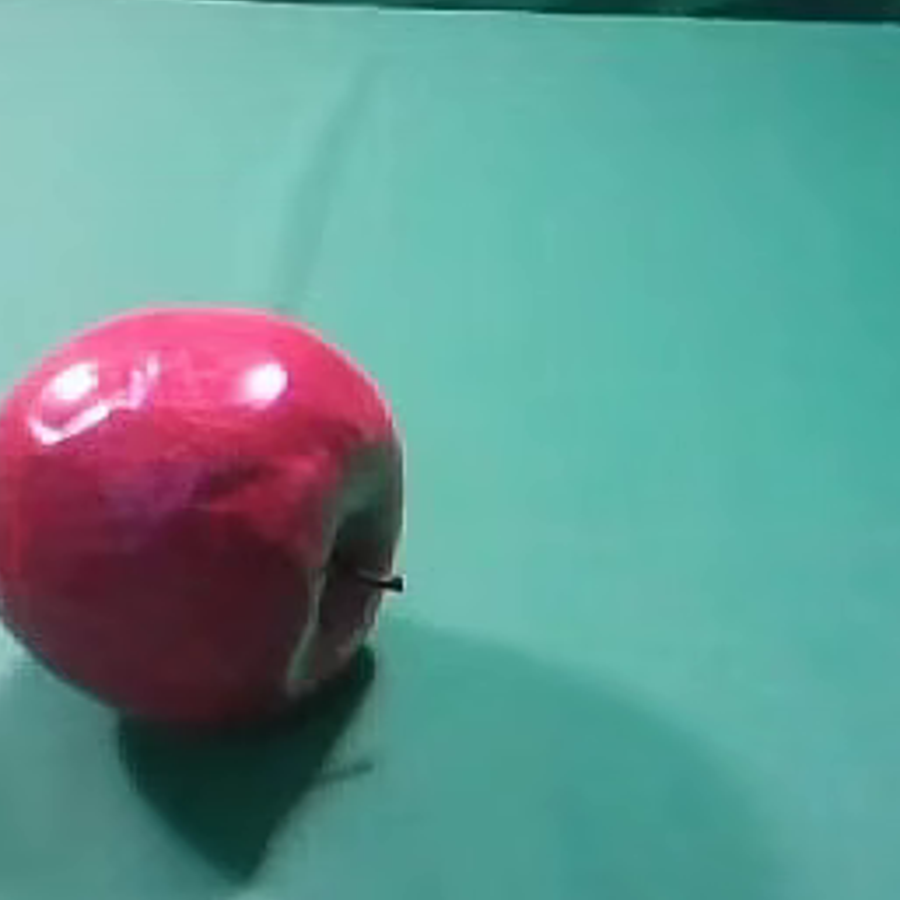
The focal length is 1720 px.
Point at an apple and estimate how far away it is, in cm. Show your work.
Position in the image: (190, 474)
Endpoints: (185, 309), (185, 723)
Size in the image = 723 − 309 = 414 px
True size ≈ 7.9 cm
Depth = focal length × true size / size in the image = 1720 × 7.9 / 414 = 32.8 cm
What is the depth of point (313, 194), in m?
0.559
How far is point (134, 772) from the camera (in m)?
0.344
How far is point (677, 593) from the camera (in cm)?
38.7
